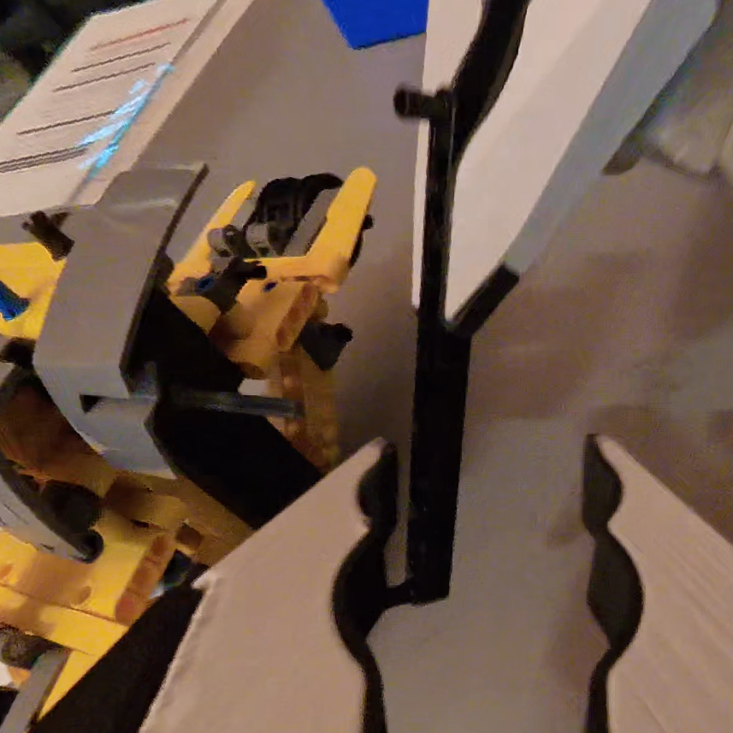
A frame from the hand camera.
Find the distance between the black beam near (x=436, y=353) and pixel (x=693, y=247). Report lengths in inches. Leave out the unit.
6
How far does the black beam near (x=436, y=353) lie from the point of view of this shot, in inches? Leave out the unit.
5
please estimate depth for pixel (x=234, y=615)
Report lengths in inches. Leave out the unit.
3
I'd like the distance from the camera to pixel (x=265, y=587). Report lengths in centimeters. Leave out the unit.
9
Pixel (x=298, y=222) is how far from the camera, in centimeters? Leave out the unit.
24
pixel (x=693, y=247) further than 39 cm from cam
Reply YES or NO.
NO.
